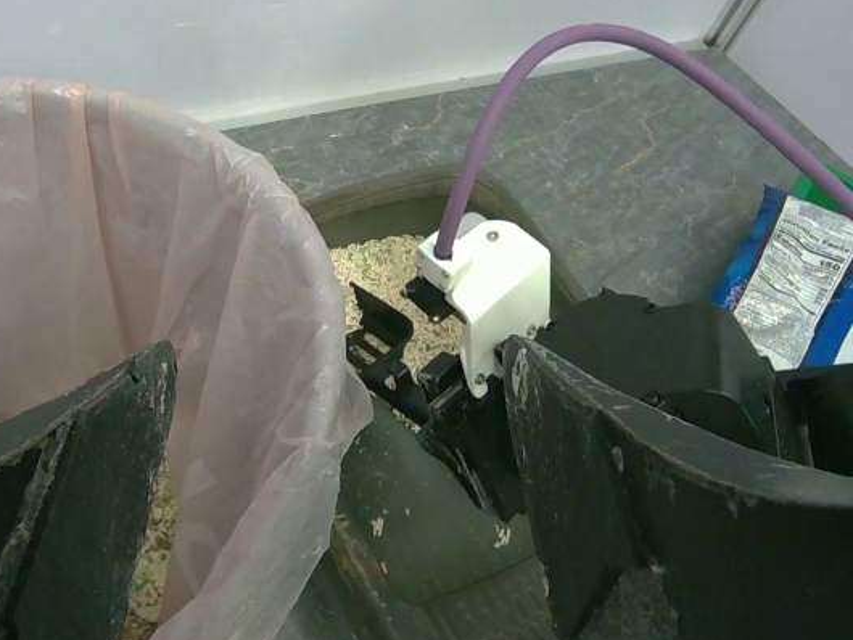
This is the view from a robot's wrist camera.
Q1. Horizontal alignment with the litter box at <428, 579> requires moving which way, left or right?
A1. Right

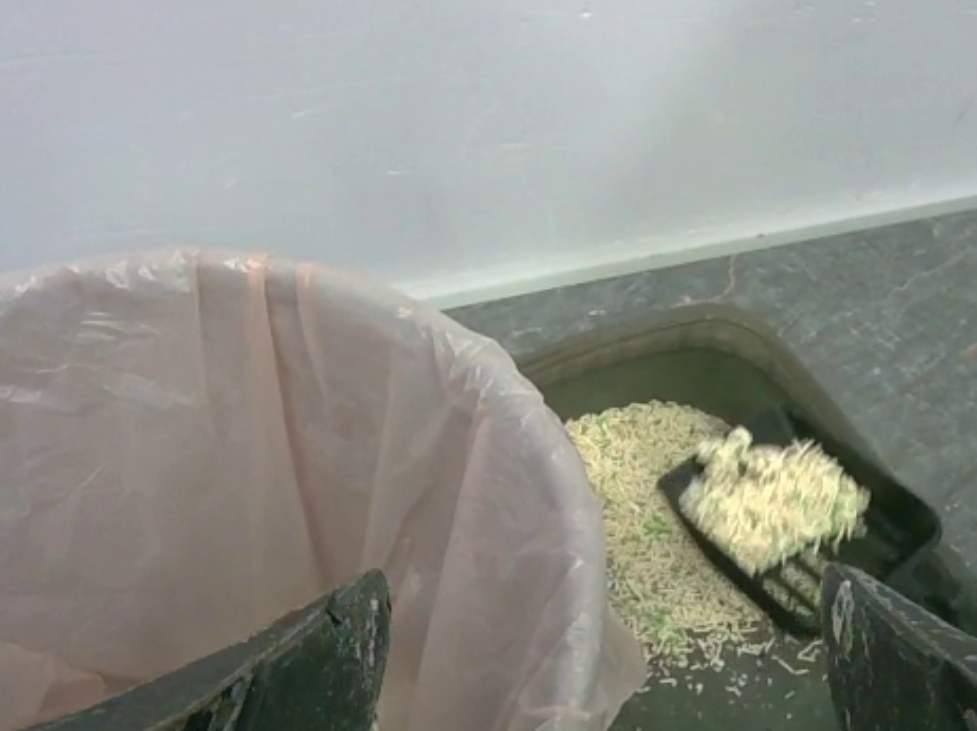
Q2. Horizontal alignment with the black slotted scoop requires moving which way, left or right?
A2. Right

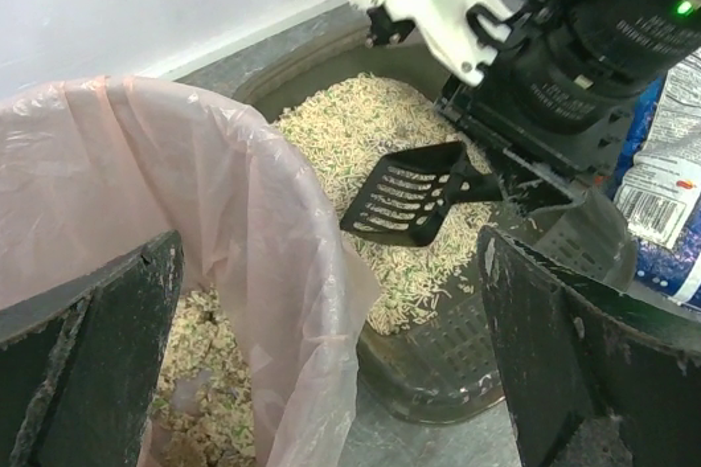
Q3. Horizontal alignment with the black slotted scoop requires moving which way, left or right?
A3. Right

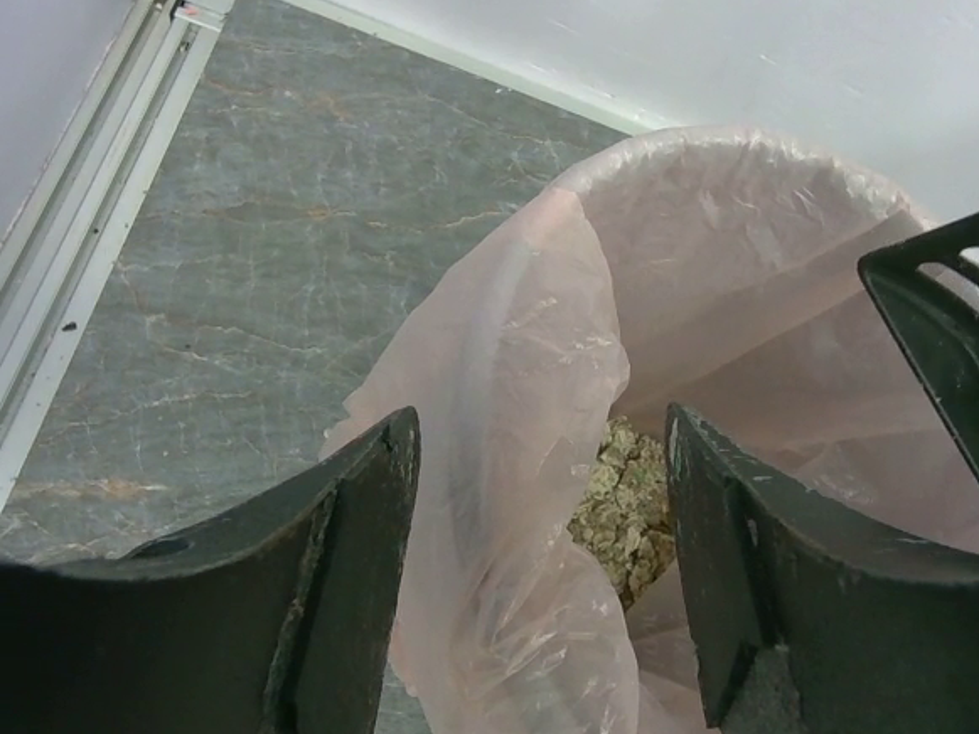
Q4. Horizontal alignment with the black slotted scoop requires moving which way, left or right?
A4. Right

